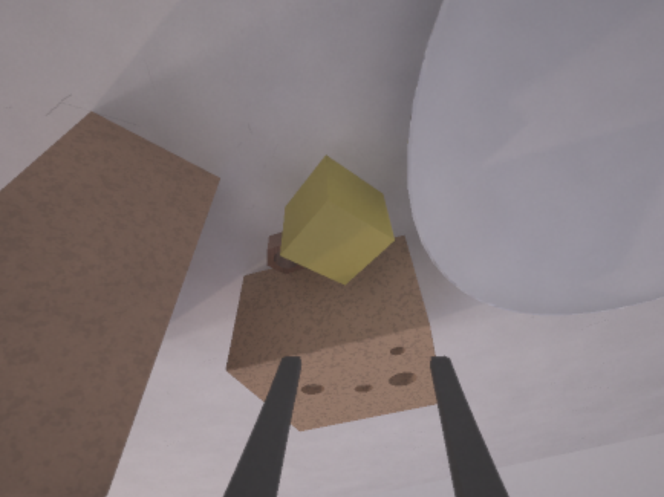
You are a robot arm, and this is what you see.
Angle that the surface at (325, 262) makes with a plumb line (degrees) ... 90
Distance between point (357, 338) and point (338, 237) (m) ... 0.044
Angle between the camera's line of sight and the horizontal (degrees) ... 47
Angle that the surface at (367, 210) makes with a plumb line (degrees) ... 0
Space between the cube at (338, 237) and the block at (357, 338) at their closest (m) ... 0.009
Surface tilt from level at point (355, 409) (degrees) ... 0
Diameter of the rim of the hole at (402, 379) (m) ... 0.015
